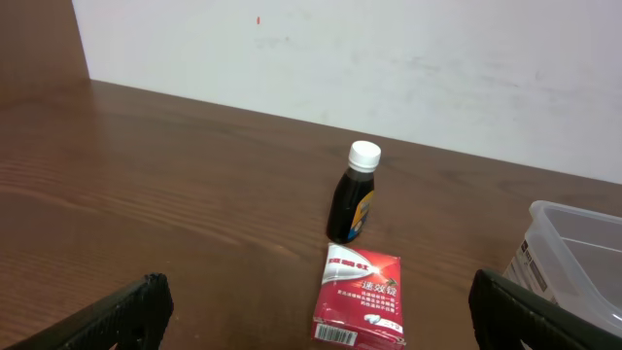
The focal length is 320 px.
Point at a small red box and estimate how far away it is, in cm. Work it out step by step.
Pixel: (357, 316)
Edges: (319, 291), (401, 307)
Size in the image = √((401 − 319)² + (307 − 291)²) = 84 px
Actual size ≈ 6.6 cm
Distance = focal length × actual size ÷ size in the image = 320 × 6.6 ÷ 84 = 25.1 cm
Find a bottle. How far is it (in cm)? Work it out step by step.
Pixel: (353, 195)
Edges: (336, 188), (371, 197)
Size in the image = √((371 − 336)² + (197 − 188)²) = 36 px
Actual size ≈ 3.7 cm
Distance = focal length × actual size ÷ size in the image = 320 × 3.7 ÷ 36 = 32.9 cm
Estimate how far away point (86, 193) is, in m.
0.359
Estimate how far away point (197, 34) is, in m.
0.556
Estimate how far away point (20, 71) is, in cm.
51.8
